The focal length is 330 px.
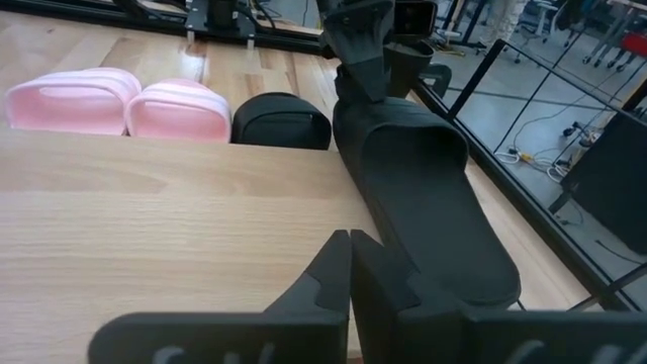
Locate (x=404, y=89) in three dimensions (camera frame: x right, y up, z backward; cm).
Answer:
(14.3, 16.8, -56.3)

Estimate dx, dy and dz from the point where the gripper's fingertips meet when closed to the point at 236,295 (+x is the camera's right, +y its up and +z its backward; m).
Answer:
(-0.063, -0.048, -0.094)

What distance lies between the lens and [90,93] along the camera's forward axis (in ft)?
1.006

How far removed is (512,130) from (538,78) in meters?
1.899

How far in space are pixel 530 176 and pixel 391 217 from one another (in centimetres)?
261.3

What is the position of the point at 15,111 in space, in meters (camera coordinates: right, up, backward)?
(-0.271, 0.067, -0.291)

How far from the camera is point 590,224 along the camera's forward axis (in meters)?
2.031

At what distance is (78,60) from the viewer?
468 mm

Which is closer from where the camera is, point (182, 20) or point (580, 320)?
point (580, 320)

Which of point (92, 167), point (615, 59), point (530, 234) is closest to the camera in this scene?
point (92, 167)

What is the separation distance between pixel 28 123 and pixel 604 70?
18.197 feet

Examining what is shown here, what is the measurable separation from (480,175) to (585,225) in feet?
6.927

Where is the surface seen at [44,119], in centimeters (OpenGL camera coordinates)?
(-25.2, 6.2, -29.8)

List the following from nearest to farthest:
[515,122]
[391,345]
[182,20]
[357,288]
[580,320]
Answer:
[580,320] < [391,345] < [357,288] < [182,20] < [515,122]

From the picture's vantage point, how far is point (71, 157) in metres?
0.255

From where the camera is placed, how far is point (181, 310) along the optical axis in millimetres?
190

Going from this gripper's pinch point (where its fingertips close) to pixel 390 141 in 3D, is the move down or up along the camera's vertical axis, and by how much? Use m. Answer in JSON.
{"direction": "up", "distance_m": 0.058}

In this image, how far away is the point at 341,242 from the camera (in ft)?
0.307

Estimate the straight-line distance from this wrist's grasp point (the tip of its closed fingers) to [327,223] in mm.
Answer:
155

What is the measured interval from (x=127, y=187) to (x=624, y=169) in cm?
248.0

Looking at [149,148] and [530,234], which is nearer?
[149,148]

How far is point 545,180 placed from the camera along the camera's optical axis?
241.1cm

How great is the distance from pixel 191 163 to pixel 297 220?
10.5cm

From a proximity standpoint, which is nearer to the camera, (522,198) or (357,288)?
(357,288)

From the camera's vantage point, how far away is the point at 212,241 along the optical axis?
22.8cm

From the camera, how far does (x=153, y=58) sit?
52.5 cm

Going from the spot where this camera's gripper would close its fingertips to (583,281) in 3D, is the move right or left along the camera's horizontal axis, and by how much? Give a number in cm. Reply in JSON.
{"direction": "right", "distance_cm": 26.9}
